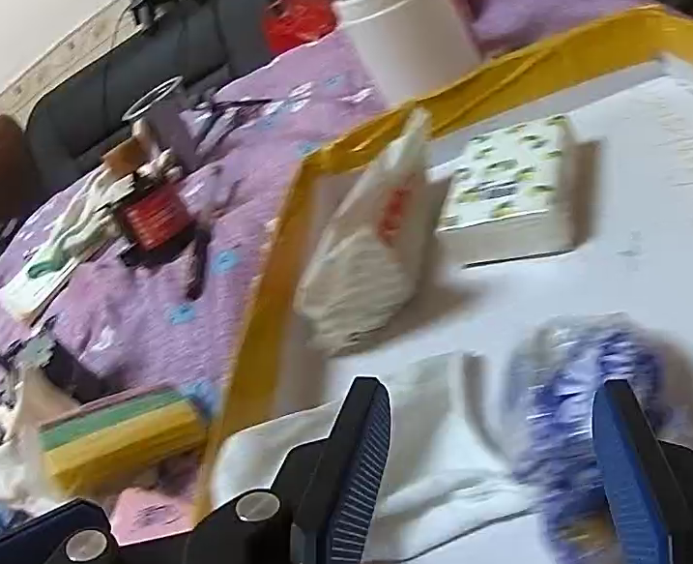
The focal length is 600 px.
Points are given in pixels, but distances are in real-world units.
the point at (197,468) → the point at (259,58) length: 138.2 centimetres
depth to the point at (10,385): 32.8 centimetres
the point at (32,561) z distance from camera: 16.0 centimetres
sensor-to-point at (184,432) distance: 27.1 centimetres
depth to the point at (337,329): 25.7 centimetres
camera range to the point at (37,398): 30.1 centimetres
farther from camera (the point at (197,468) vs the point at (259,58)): The point at (259,58)
